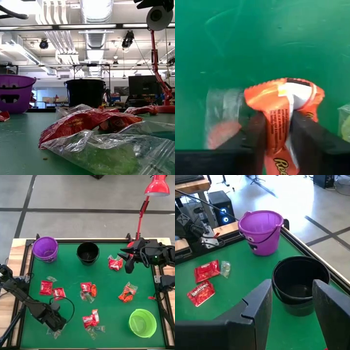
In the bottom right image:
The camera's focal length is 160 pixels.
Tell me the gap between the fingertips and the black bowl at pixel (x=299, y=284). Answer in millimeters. Estimated at 408 millimeters.
